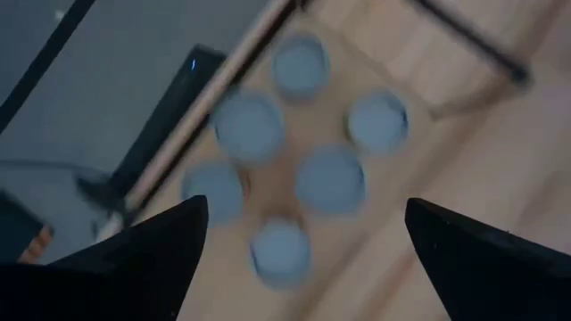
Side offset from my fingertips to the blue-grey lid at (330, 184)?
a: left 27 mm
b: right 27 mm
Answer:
b
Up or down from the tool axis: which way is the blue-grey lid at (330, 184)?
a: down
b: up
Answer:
a
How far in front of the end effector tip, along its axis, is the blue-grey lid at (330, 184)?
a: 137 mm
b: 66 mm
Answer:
a
